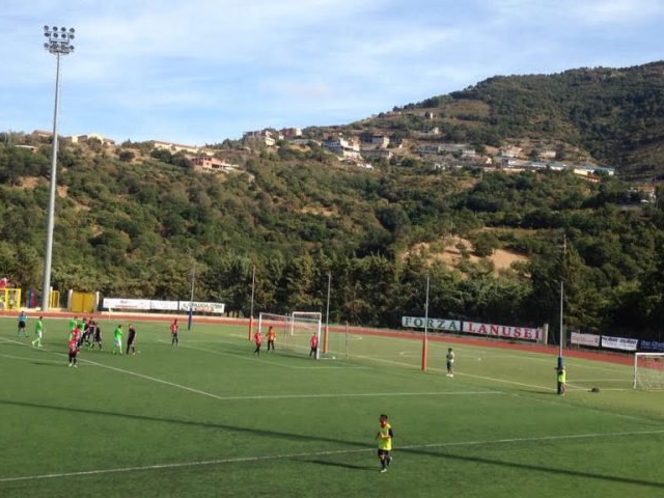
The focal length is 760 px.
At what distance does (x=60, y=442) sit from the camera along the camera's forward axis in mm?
17182

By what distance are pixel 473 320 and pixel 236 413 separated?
5824cm

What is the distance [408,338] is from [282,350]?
82.8 ft

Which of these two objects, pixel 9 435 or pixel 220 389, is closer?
pixel 9 435

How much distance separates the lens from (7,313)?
66860mm

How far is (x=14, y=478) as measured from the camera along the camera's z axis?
14.0 meters

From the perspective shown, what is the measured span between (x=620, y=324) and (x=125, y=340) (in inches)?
1669

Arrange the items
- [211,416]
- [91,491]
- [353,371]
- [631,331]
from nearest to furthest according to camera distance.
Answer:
[91,491]
[211,416]
[353,371]
[631,331]

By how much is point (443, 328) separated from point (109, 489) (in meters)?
67.3

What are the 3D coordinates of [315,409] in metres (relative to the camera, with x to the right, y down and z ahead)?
(-0.52, 5.21, 24.59)

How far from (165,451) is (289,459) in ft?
9.18

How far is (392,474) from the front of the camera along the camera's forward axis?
52.9ft

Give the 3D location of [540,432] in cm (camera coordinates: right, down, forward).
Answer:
(620, 546, 2265)

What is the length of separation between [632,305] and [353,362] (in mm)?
33044

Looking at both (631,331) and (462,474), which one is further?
(631,331)

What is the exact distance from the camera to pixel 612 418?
26.2 m

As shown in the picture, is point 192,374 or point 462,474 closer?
point 462,474

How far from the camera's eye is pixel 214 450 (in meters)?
17.4

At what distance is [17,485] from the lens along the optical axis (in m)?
13.6

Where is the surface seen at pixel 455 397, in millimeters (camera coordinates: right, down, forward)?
(4801, 5769, 29397)

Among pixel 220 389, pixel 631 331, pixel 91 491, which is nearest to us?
pixel 91 491

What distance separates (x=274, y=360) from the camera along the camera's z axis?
4105 centimetres

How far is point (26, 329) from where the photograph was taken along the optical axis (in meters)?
50.7
